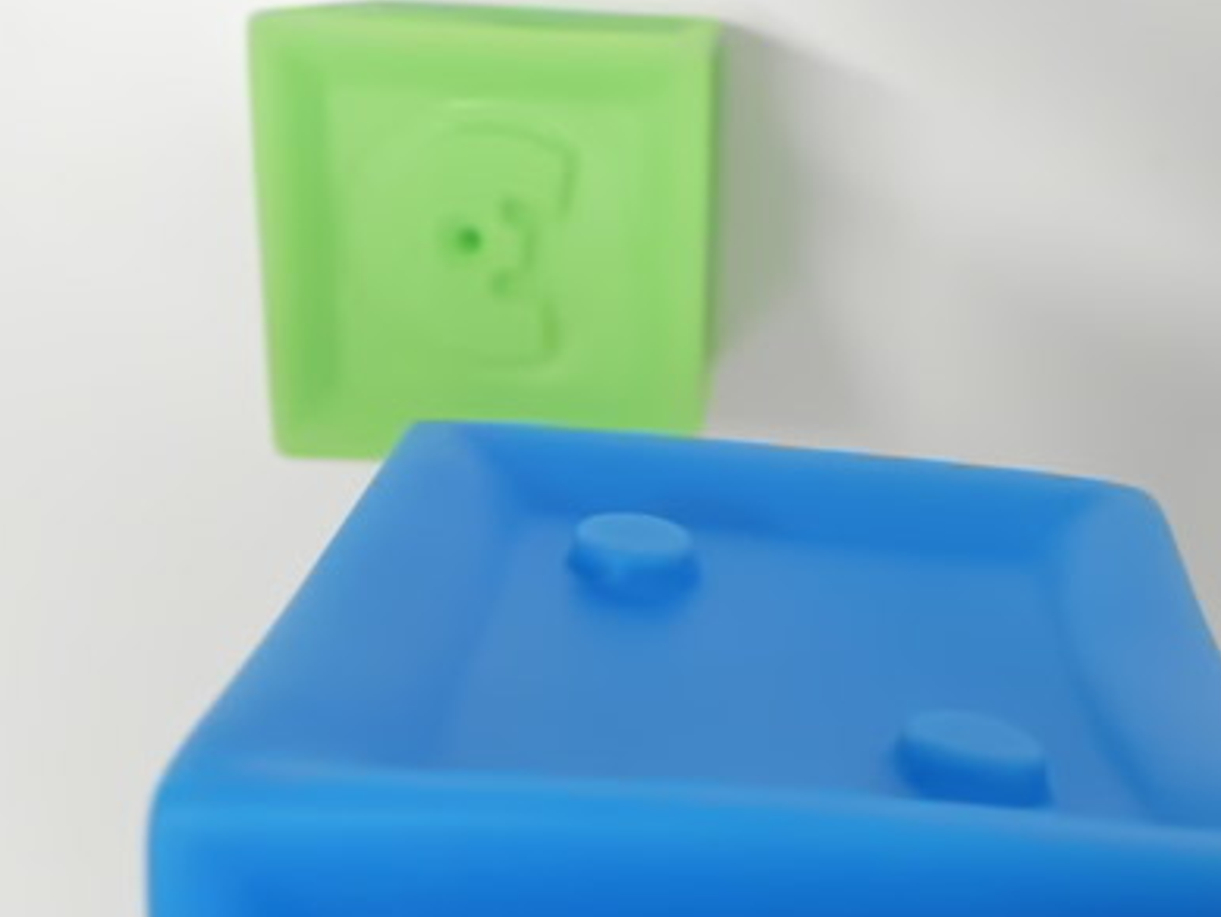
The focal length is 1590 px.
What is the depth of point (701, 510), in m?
0.105
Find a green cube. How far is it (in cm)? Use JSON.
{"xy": [488, 180], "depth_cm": 19.6}
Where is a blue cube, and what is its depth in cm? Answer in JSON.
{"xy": [557, 833], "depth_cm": 6.9}
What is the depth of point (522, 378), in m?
0.203
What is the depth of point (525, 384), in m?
0.203
